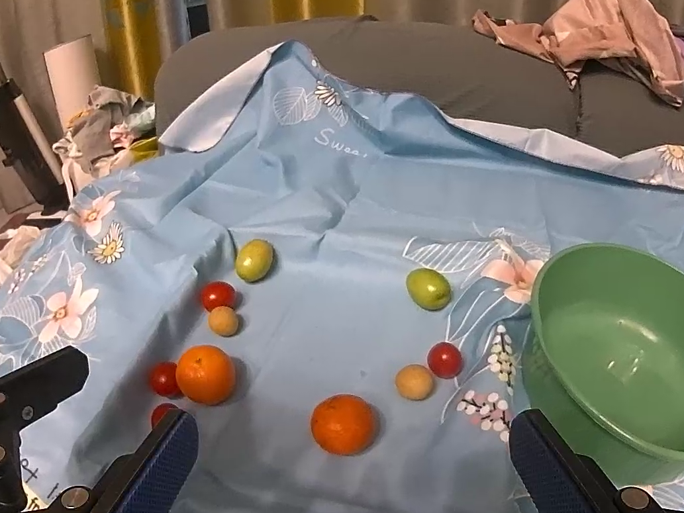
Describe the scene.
Small round fruits and an open container are spread out on a flower-patterned cloth. Behind it is a sofa with some fabric draped over it, and curtains hang at the back. Parts of a gripper show along the bottom and left edges.
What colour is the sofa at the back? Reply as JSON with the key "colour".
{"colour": "grey"}
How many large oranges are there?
Two oranges
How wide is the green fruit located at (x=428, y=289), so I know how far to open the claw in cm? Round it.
Looks like 4 cm.
